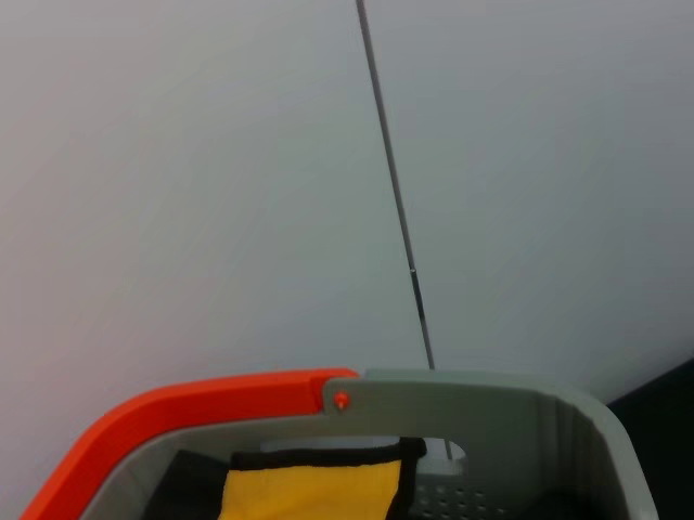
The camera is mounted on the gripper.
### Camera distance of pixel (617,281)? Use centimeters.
60.4 centimeters

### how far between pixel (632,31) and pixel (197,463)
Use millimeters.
457 millimeters

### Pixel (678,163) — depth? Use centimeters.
58.4 centimeters

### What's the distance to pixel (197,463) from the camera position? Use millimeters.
406 millimeters

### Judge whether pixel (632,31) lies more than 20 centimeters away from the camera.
Yes

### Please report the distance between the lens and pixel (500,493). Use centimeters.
38.0 centimeters

